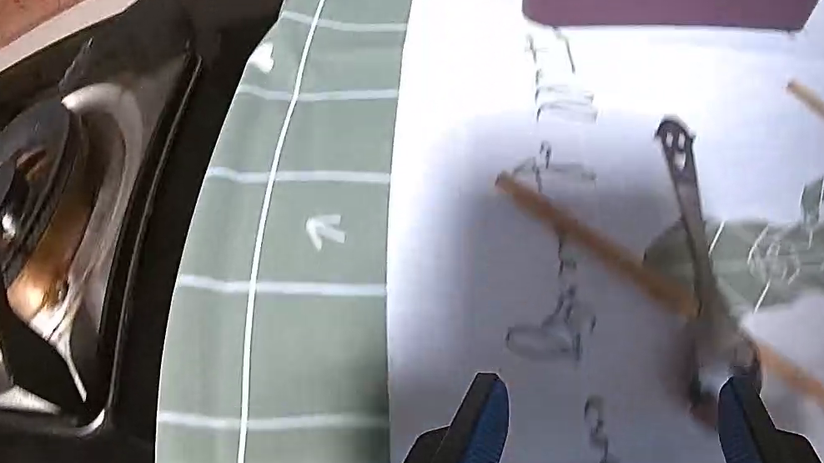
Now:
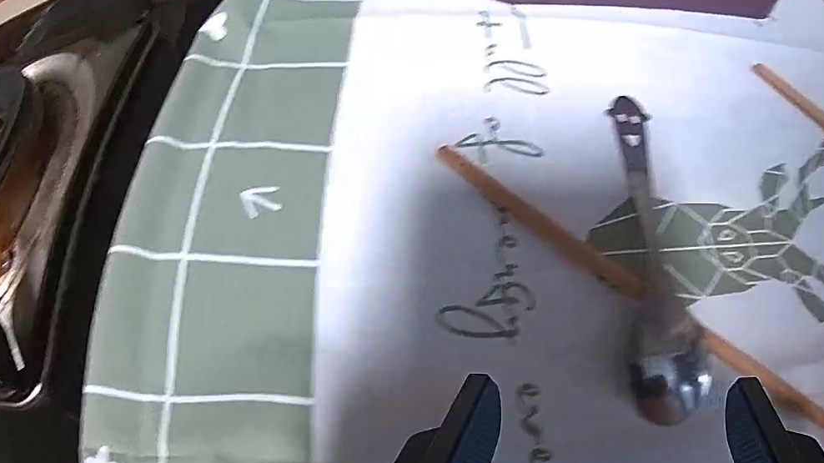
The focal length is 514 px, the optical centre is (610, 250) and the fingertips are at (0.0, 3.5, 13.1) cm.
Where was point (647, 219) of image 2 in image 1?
[698, 238]
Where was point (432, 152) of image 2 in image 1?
[490, 179]
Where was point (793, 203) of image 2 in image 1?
out of view
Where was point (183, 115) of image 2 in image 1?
[238, 147]
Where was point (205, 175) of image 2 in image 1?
[267, 206]
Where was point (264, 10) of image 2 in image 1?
[311, 40]
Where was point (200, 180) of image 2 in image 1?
[263, 211]
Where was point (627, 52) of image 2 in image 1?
[670, 73]
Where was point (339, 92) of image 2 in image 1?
[393, 121]
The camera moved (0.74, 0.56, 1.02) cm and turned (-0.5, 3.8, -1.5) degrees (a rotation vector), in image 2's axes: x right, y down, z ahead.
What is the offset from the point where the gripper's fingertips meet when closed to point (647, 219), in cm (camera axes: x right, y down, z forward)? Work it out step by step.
Match in image 1: (698, 238)
Lens distortion: small
With the camera's turn undone = (698, 238) rotated by (0.5, -3.8, 1.5) degrees = (664, 235)
Disparity in x = 664 - 647 = 17 px
Pixels from centre = 664 - 610 = 54 px
Depth = (focal length · move right - pixels from centre · move ahead) / disparity = (514 · 0.74 - 54 · 1.02) / 17 = (380.36 - 55.08) / 17 = 325.28 / 17 = 19.1 cm
Right of the camera = (x - centre x) · depth / focal length = (647 - 610) · 19.1 / 514 = 1.4 cm
Down from the camera = (y - centre y) · depth / focal length = (219 - 250) · 19.1 / 514 = -1.2 cm
Offset = (right, down, depth) - fingertips = (1.4, -1.2, 19.1) - (0.0, 3.5, 13.1) = (1.4, -4.7, 6.0) cm
Between the fingers? no
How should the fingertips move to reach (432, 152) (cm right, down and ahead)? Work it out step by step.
Match in image 1: (490, 179)
Lens distortion: too large to triangulate
Estimated depth ≈ 17.9 cm
Right of the camera ≈ -6.6 cm
Down from the camera ≈ -3.6 cm
Offset = (right, down, depth) - fingertips = (-6.6, -3.6, 17.9) - (0.0, 3.5, 13.1) = (-6.6, -7.1, 4.8) cm
Between the fingers? no
